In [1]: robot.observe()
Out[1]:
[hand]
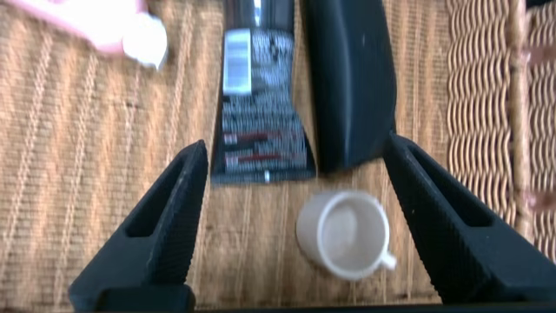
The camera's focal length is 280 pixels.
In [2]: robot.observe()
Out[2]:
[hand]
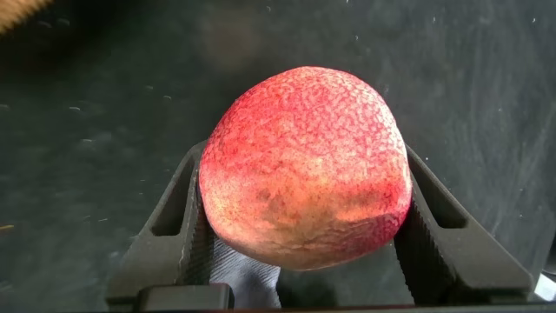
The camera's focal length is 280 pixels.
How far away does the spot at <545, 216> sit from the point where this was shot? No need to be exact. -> I'd estimate 311 millimeters.
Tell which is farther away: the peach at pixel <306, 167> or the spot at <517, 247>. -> That would be the spot at <517, 247>.
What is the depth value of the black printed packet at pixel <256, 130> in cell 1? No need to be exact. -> Depth: 192 millimeters.
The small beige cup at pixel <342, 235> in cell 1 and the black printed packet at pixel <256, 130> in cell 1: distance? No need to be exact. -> I'd say 101 millimeters.
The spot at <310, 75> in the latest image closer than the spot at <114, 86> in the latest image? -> Yes.
